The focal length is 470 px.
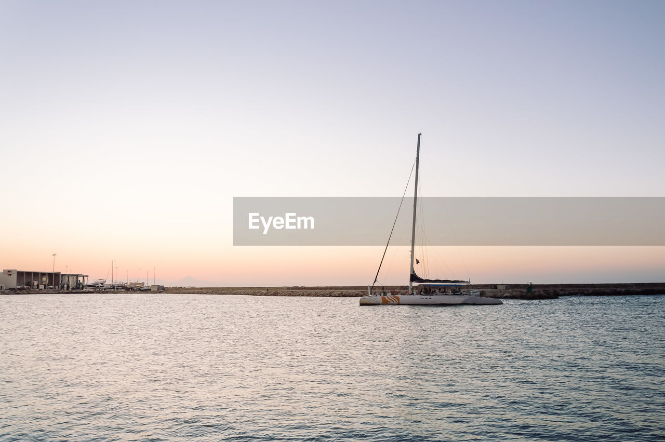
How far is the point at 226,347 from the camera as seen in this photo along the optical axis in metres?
43.2

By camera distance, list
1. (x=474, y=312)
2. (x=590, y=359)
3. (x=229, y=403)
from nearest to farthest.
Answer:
(x=229, y=403)
(x=590, y=359)
(x=474, y=312)

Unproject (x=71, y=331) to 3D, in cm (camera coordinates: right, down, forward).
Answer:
(-3248, 1370, 5803)

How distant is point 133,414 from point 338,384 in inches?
431

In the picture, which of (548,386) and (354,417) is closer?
(354,417)

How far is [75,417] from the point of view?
830 inches

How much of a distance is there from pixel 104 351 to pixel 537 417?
35375mm

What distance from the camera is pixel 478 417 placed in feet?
67.3

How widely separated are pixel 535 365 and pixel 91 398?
1089 inches

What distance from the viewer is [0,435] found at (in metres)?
18.6

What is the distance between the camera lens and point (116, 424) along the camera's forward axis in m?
20.2

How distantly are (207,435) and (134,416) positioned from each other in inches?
187

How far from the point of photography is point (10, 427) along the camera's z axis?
1967cm

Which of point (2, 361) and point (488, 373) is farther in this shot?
point (2, 361)

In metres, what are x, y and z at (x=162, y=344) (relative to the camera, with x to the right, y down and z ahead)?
(-16.71, 12.14, 45.81)

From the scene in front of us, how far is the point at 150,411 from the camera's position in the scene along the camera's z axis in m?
22.1

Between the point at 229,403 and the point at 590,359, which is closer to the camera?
the point at 229,403

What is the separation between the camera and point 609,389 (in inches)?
986

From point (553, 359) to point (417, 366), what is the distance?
10713 millimetres

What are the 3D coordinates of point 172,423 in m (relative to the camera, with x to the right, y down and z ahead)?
(-6.97, 8.79, 20.30)

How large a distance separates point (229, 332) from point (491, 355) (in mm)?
31486

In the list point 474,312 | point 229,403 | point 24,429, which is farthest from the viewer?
point 474,312

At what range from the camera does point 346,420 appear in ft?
66.5
